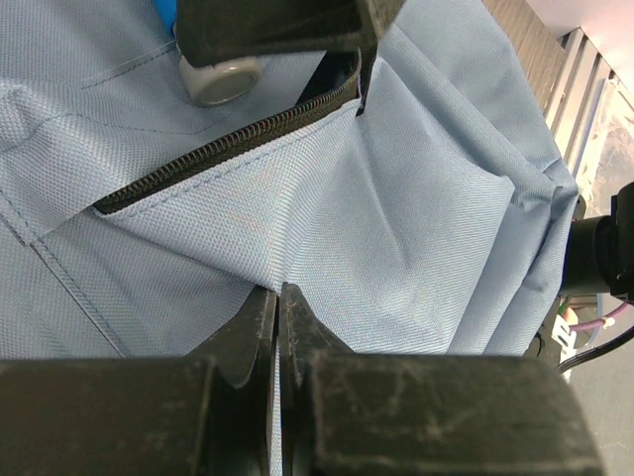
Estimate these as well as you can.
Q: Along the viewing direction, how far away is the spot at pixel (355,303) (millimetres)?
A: 168 millimetres
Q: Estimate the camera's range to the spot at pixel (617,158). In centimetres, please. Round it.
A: 52 centimetres
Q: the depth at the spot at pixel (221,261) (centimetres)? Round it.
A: 13 centimetres
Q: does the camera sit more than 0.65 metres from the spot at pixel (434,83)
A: no
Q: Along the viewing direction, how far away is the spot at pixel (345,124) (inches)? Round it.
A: 6 inches
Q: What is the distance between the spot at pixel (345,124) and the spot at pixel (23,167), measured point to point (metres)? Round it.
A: 0.10 metres
